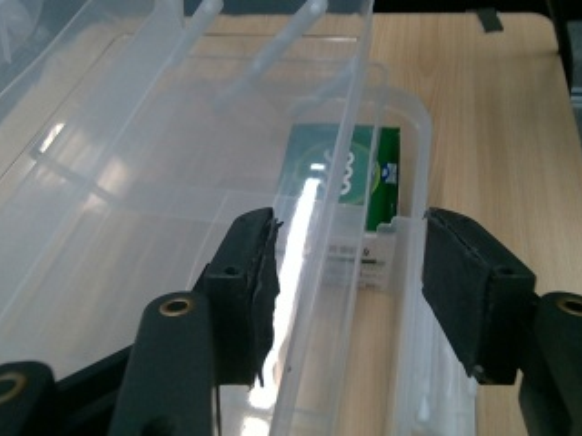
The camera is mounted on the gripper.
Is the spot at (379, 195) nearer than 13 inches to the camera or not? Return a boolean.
true
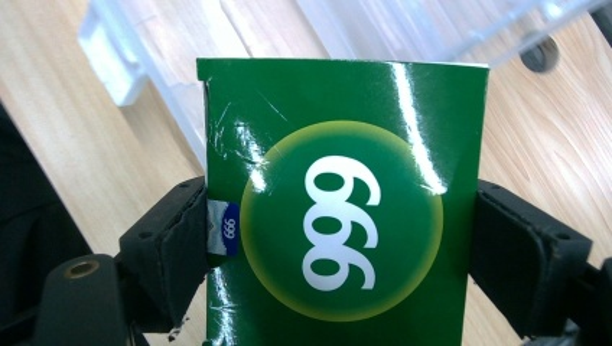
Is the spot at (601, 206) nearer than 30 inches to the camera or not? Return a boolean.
true
